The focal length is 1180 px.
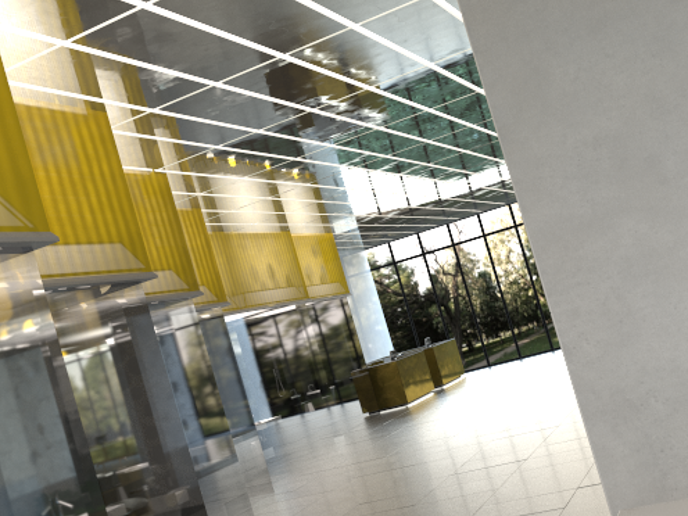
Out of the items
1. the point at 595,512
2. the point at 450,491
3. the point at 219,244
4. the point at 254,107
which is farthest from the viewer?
the point at 219,244

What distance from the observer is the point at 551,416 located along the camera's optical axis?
24826mm

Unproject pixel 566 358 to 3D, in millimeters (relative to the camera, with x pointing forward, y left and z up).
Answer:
(9135, -1559, -745)

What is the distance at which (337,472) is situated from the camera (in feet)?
80.3

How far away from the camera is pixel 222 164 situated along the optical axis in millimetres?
19870

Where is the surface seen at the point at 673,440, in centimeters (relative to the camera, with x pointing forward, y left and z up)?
(895, -224, -130)

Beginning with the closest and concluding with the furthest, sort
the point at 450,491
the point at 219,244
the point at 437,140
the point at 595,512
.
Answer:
1. the point at 595,512
2. the point at 450,491
3. the point at 437,140
4. the point at 219,244

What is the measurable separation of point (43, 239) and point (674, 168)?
440 centimetres

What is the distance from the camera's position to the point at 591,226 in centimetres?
908

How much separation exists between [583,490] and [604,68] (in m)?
7.71

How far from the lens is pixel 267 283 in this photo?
102 feet

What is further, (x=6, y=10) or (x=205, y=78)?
(x=205, y=78)

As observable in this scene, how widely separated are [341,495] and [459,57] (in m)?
7.63

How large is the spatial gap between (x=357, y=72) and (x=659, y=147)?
779 centimetres

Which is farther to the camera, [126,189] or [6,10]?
[126,189]

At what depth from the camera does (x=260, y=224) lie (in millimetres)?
30211

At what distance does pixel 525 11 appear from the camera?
9186 mm

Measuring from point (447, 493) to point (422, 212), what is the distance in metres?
23.5

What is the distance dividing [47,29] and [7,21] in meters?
0.60

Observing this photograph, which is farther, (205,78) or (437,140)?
(437,140)

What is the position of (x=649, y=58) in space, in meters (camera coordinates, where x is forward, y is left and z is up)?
(8.96, -2.02, 1.33)

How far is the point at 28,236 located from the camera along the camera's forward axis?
8.30 metres

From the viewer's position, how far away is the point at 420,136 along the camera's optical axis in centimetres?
2377
